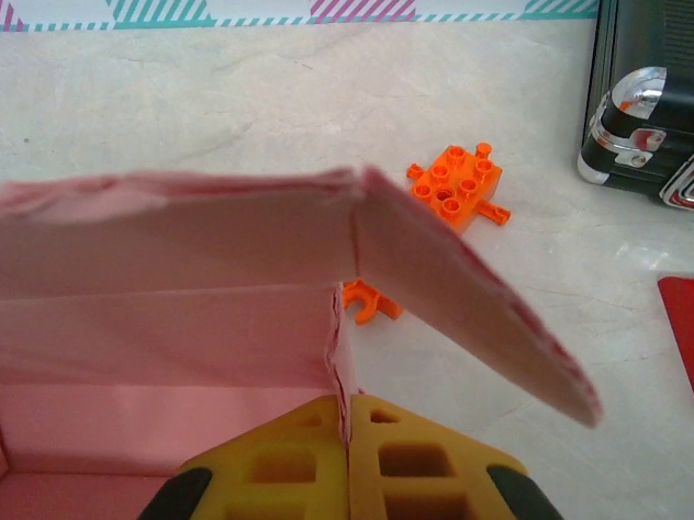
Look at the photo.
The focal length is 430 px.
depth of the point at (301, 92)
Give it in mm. roughly 294 mm
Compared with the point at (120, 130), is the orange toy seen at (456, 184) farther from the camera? no
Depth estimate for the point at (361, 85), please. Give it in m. roughly 0.29 m
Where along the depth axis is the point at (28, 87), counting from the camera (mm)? roughly 314 mm
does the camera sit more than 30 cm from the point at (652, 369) no
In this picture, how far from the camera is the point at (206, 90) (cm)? roughly 30 cm
